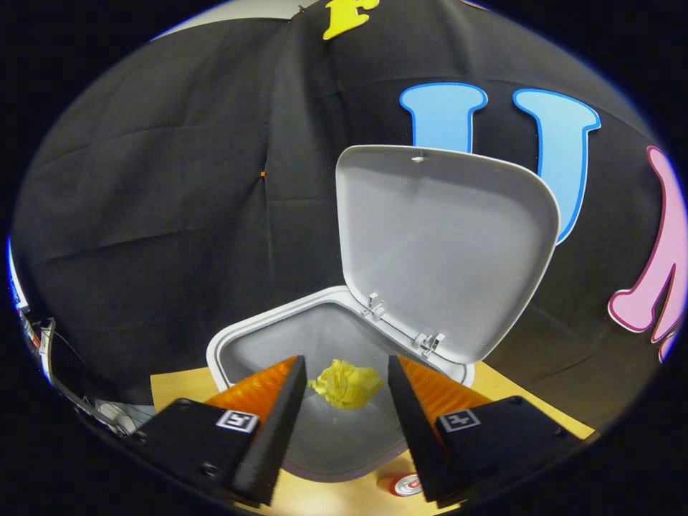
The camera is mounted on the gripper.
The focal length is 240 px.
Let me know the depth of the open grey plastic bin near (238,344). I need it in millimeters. 227
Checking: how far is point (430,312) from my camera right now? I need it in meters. 0.209
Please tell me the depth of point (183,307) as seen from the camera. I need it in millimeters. 829
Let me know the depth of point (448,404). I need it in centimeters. 7.5
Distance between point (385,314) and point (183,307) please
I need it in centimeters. 97.0
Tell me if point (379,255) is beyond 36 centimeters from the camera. no
